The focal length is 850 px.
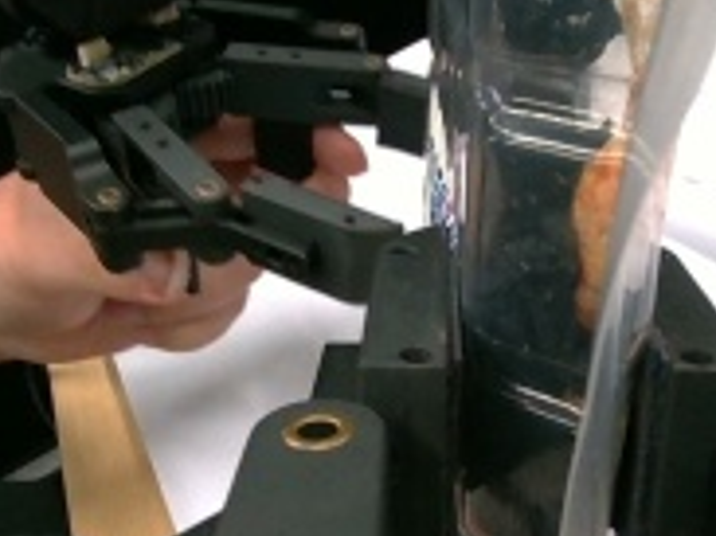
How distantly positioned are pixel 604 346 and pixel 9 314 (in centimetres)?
26.5

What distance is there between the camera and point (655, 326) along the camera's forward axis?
3.21 inches

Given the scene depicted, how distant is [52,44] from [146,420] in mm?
163

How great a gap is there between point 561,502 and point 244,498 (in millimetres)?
34

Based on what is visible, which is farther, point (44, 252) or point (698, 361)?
point (44, 252)

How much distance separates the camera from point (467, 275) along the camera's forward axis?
83 millimetres

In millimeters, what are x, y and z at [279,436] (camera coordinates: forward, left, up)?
(72, 6, -14)

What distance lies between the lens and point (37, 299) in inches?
11.44

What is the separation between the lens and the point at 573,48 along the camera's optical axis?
69mm

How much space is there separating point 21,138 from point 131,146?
35mm

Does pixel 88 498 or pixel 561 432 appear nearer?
pixel 561 432

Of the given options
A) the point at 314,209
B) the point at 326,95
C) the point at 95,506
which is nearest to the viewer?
the point at 314,209

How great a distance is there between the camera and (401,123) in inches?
9.95

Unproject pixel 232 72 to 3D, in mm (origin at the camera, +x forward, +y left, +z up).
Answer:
(254, 36, 57)

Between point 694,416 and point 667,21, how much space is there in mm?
35

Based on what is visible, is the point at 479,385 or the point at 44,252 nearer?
the point at 479,385

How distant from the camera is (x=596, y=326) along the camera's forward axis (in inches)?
3.01

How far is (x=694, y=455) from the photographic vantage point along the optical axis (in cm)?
7.7

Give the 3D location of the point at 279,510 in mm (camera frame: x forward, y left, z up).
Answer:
(63, 6, -18)

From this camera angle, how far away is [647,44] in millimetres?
67

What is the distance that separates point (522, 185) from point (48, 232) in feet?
0.740

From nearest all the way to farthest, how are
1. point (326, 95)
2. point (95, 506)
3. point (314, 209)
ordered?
point (314, 209)
point (326, 95)
point (95, 506)

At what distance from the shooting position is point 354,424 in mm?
73
